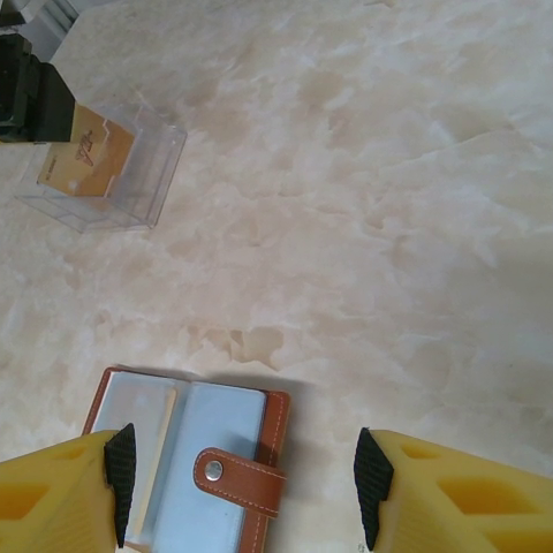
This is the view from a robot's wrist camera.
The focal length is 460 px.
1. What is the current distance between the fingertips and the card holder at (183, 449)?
188 mm
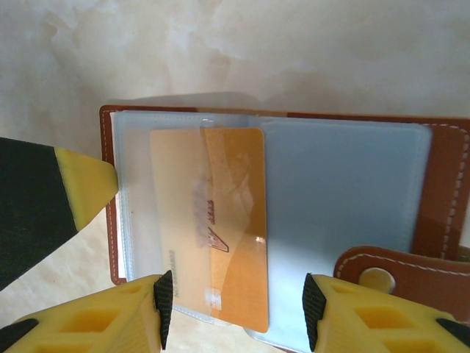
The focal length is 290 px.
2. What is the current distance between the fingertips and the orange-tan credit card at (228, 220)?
32 mm
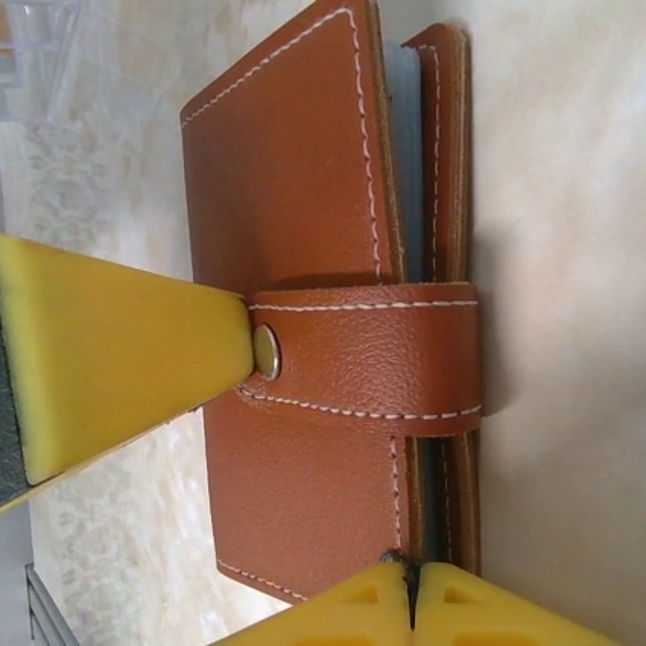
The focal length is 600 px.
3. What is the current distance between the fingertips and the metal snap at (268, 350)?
47 mm
